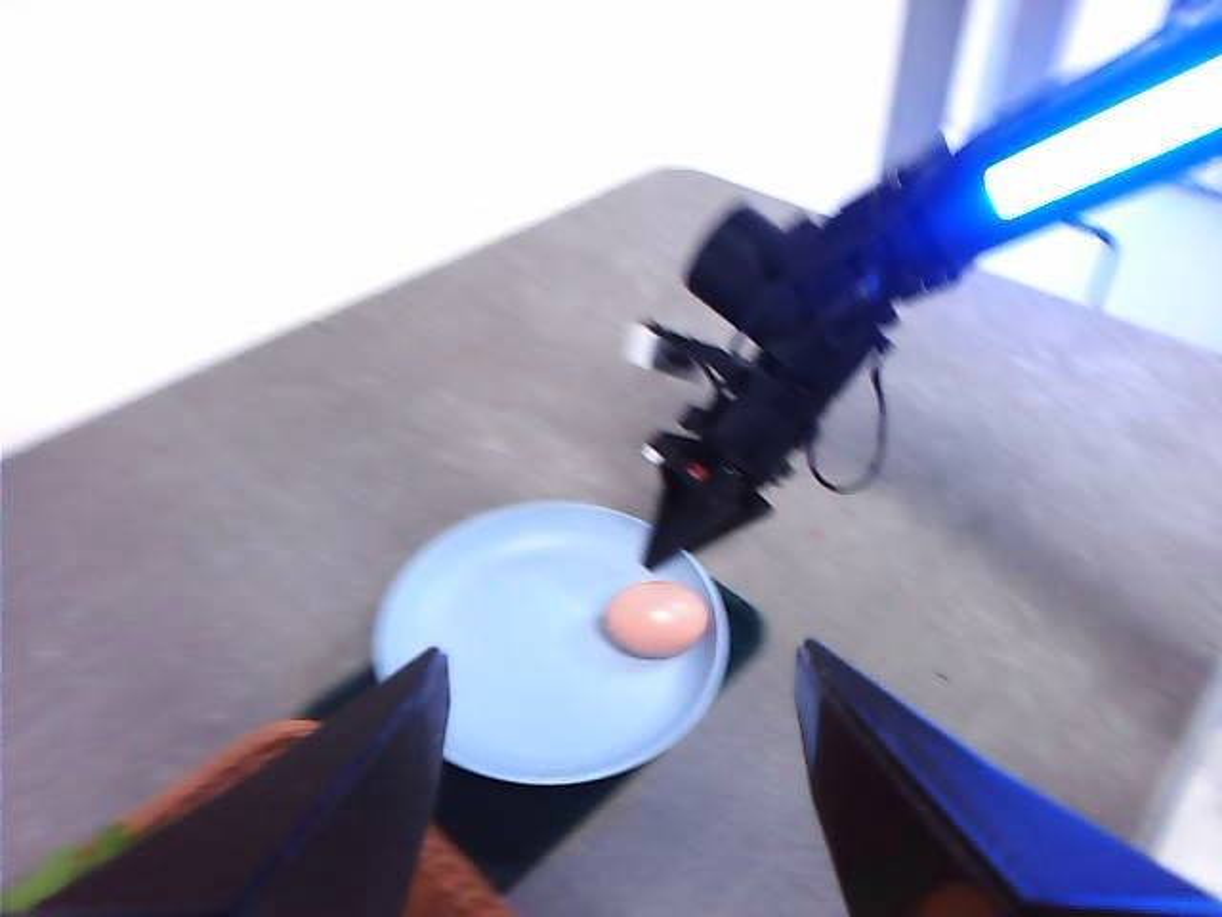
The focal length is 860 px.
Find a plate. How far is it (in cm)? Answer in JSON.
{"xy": [510, 591], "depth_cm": 60.0}
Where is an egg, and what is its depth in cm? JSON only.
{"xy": [655, 619], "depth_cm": 54.9}
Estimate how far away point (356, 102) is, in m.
0.820
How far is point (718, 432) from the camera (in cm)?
53.9
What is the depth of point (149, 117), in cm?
68.9
